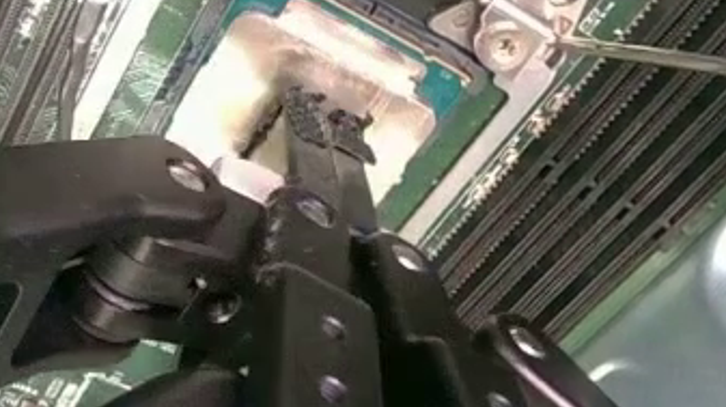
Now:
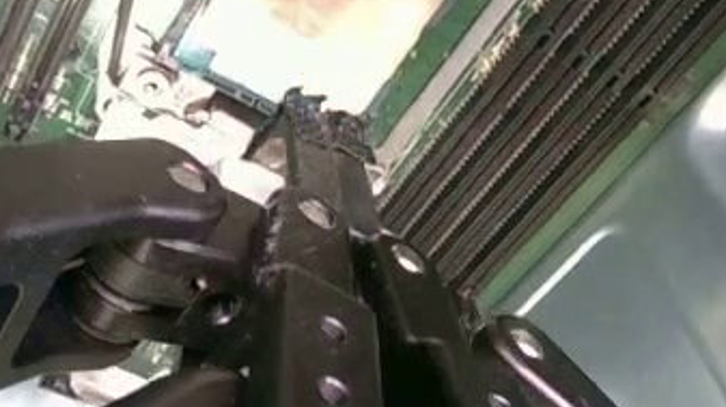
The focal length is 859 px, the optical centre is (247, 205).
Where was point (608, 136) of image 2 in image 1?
[617, 267]
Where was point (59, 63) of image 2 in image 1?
hidden
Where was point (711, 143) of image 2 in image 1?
out of view
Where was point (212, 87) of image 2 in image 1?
hidden
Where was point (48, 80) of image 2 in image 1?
out of view
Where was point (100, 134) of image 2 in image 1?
hidden
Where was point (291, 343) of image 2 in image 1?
on the gripper
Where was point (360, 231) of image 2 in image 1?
on the gripper
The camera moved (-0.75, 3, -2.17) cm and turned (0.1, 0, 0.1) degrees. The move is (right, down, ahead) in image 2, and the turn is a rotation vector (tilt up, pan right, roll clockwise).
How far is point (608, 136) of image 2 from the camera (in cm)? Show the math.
Same point in image 1: (617, 267)
Lens distortion: small
Corrected for the turn = (617, 267) rotated by (-0.1, 0, -0.1) degrees = (617, 268)
Parallax in y = 268 - 136 = 132 px
Pixels from centre = 268 - 205 = 63 px
Depth = (focal length × move down - pixels from centre × move ahead) / parallax = (859 × 3 - 63 × (-2.17)) / 132 = (2577 - (-136.71)) / 132 = 2713.71 / 132 = 20.6 cm
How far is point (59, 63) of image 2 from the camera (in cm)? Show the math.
Same point in image 1: hidden, so can't triangulate
Depth by eye ≈ 19.8 cm
